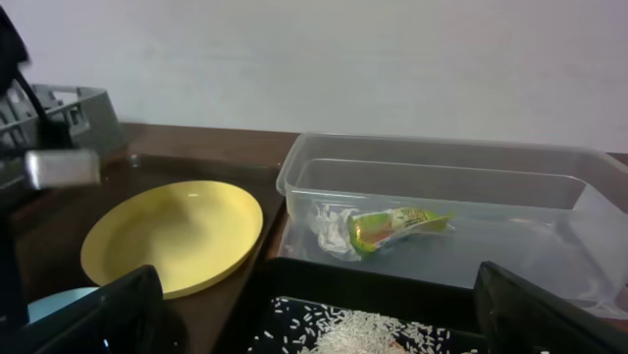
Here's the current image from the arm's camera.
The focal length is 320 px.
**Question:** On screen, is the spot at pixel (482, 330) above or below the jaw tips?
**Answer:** In the photo, the spot at pixel (482, 330) is below the jaw tips.

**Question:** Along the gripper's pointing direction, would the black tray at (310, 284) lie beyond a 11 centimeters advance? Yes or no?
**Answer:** Yes

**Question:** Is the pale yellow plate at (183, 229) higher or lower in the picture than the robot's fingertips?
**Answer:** The pale yellow plate at (183, 229) is higher in the picture.

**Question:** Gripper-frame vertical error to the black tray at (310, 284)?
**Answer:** Go 5.2 inches down.

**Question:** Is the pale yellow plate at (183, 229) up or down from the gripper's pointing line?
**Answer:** The gripper should go down.

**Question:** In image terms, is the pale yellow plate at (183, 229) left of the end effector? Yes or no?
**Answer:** Yes

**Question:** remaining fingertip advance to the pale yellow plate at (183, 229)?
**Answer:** Still 9.3 inches.

